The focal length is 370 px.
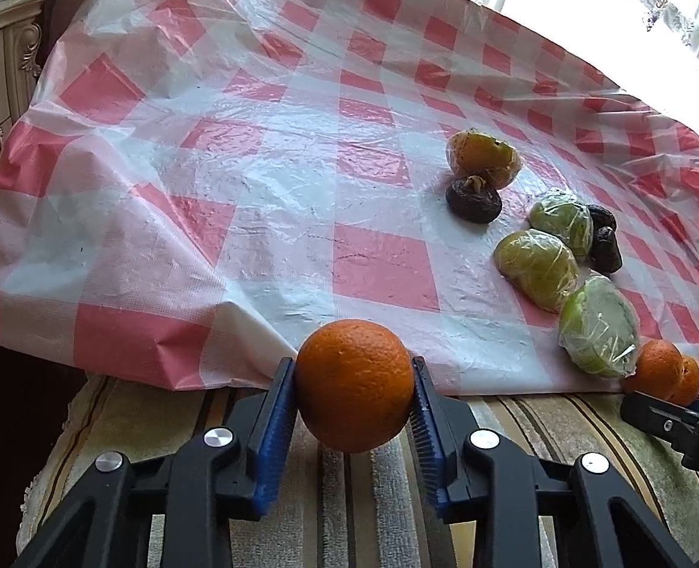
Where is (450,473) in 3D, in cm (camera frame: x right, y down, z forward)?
(2.1, 3.9, 6.7)

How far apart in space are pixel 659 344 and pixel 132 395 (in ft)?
0.906

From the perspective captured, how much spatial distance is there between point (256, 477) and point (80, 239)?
0.417 feet

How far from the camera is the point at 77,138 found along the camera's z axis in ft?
0.519

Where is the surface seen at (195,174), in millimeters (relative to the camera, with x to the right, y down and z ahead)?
(-97, -68, 212)

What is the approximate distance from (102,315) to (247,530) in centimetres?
8.7

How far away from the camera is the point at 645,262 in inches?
12.46

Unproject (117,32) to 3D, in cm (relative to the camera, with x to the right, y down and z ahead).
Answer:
(-18.8, -20.1, 20.3)

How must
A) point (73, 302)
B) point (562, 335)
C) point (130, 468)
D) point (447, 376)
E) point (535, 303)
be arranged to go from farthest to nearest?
point (535, 303) → point (562, 335) → point (447, 376) → point (73, 302) → point (130, 468)

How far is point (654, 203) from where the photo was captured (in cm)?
47.9

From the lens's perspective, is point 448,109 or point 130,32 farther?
point 448,109

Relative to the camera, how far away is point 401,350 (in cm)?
10.4

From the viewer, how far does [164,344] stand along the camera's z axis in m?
0.112

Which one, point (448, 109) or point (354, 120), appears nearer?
point (354, 120)

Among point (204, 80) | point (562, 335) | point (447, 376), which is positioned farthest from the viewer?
point (204, 80)

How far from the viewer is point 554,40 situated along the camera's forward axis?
1.941ft

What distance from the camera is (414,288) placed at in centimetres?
19.3

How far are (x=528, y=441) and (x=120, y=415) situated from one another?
0.536 feet

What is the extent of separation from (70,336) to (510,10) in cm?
88.3

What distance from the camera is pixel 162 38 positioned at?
0.243 meters

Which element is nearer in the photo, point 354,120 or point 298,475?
point 298,475

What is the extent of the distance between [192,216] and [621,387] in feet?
0.886

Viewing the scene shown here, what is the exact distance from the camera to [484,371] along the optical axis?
159mm
